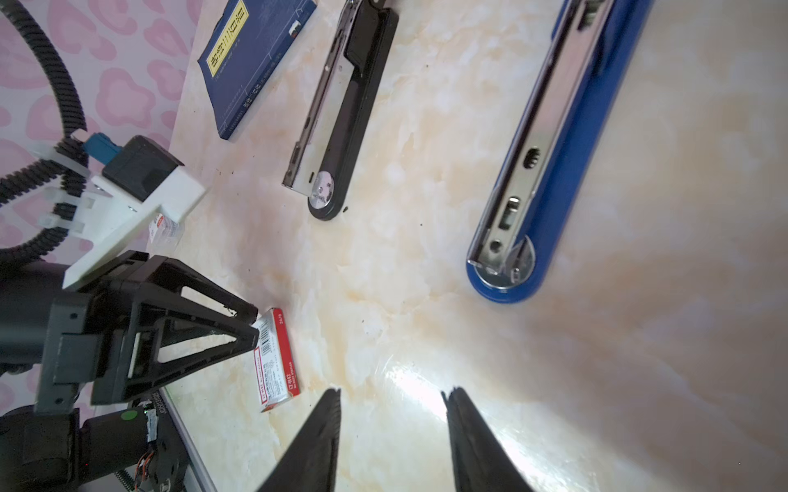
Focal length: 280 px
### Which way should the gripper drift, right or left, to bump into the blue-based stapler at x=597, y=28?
Right.

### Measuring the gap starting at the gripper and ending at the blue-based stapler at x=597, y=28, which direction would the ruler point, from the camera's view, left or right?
Right.

